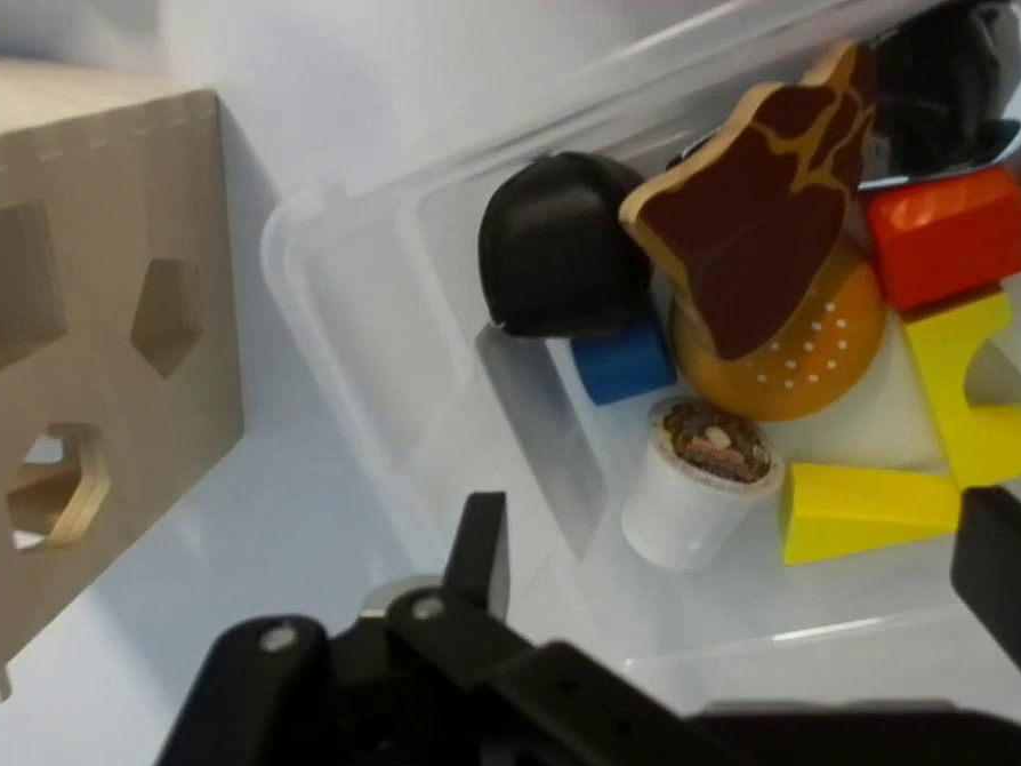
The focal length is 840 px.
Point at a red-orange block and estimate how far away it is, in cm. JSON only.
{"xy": [950, 239], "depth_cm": 25.0}
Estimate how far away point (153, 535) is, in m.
0.394
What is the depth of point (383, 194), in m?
0.296
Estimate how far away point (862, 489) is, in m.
0.298
